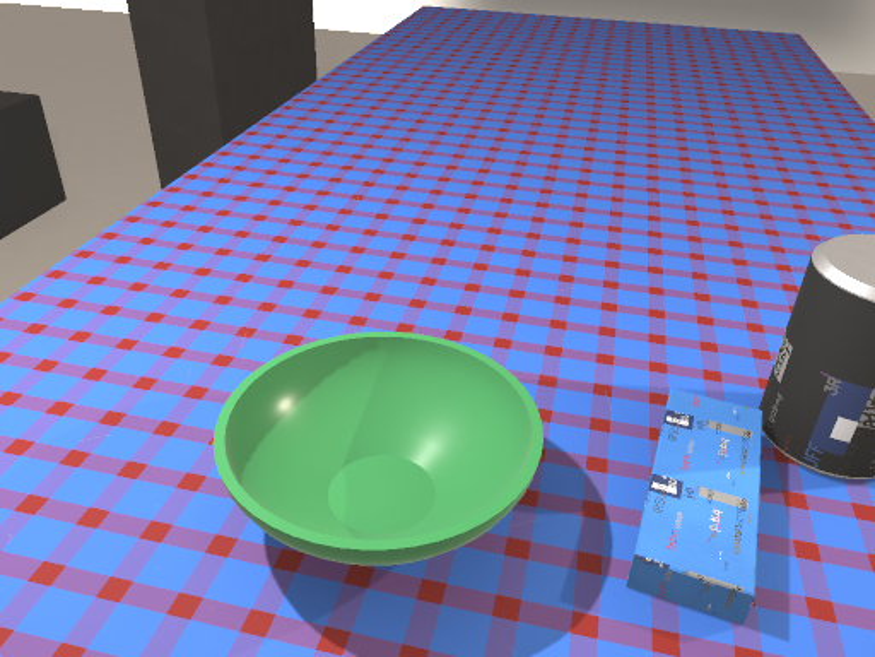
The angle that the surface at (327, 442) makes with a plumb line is 56°.
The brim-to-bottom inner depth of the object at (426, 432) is 2 inches.
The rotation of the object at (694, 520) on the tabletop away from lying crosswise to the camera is 68°.
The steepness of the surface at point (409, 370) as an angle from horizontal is 55°.
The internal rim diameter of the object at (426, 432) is 6 inches.
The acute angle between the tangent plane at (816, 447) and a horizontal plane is 90°.
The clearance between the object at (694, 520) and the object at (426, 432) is 2 inches.
